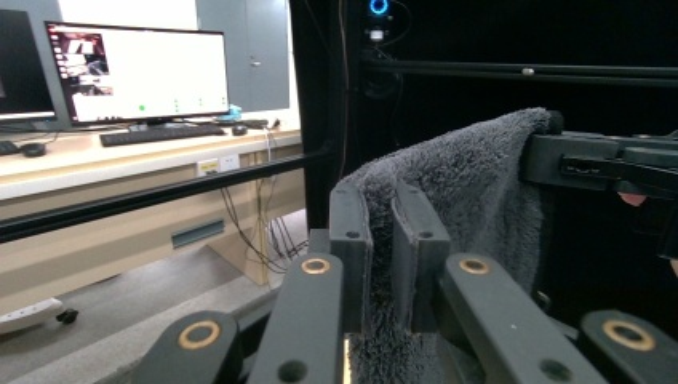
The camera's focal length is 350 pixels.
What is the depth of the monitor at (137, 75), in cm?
132.3
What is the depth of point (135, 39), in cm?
132.0
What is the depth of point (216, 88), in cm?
155.1
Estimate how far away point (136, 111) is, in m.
1.41
